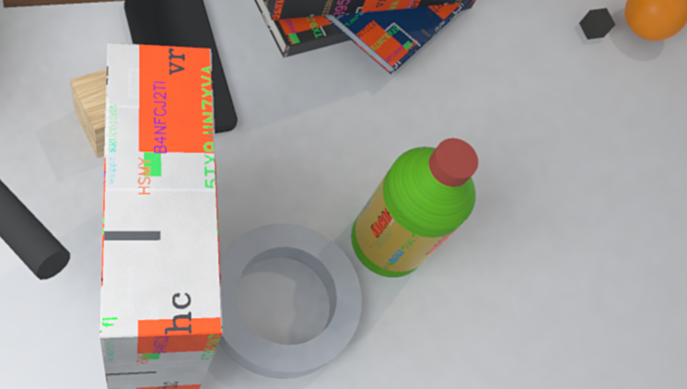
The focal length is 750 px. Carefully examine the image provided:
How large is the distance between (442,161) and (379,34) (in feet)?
0.742

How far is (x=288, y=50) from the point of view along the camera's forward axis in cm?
66.6

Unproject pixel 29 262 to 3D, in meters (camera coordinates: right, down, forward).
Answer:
(-0.171, 0.037, 0.405)

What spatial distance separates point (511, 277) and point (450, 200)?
0.161 m

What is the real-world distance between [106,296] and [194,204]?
2.44 inches

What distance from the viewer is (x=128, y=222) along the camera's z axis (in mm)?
357

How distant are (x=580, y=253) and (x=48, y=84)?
476 mm

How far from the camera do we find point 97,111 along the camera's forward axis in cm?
55.5

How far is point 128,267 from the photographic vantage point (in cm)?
34.8

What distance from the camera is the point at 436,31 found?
708 mm

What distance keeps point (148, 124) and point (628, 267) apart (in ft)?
1.537

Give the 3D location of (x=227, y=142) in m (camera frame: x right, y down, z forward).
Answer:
(-0.097, -0.044, 0.625)

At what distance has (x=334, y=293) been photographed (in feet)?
1.876

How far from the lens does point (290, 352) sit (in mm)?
539

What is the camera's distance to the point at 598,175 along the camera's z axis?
0.708 meters

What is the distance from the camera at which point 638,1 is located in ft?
2.506

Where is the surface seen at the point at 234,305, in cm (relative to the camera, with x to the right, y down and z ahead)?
(-7.9, 8.1, 54.3)
